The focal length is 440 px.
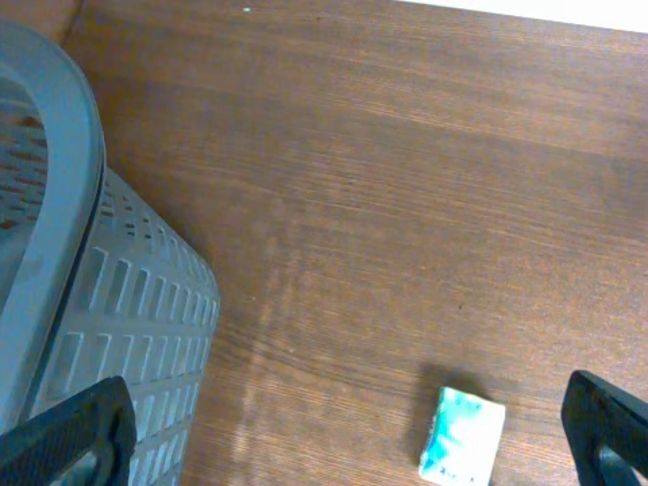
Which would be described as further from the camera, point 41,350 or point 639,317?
point 639,317

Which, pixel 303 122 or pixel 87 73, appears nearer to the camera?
pixel 303 122

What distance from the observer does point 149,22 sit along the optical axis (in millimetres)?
538

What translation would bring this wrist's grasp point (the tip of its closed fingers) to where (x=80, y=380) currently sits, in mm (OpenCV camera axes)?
(-113, 27, 105)

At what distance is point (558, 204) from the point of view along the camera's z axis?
40.8cm

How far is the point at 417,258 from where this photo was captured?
414mm

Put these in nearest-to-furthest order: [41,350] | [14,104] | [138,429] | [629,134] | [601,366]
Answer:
1. [41,350]
2. [14,104]
3. [138,429]
4. [601,366]
5. [629,134]

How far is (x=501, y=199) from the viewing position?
0.417 meters

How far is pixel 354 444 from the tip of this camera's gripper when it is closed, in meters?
0.319

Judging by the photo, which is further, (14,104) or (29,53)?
(14,104)

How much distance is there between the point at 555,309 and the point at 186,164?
395 mm

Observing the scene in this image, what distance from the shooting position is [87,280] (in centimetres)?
19.4

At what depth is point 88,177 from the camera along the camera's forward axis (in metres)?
0.162

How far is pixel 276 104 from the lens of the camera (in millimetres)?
482

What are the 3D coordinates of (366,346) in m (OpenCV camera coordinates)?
(0.039, 0.095, 0.400)

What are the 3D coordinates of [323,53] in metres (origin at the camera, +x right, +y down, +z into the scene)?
(0.000, -0.212, 0.490)

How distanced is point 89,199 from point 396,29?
42.6 cm

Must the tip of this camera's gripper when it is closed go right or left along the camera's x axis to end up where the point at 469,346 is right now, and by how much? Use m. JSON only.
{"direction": "right", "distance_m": 0.126}

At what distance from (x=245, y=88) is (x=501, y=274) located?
336 mm

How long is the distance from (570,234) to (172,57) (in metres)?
0.473

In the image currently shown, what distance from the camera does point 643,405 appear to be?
74mm

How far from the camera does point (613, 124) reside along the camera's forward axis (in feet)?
1.376

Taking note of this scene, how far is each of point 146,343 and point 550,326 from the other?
329 millimetres

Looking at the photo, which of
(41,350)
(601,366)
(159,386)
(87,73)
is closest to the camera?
(41,350)

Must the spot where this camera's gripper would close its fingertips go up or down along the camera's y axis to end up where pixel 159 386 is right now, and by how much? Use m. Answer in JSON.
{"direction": "down", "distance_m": 0.063}

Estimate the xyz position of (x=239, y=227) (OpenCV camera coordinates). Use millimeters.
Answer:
(-84, -16, 449)

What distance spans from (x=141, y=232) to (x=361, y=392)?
0.790ft
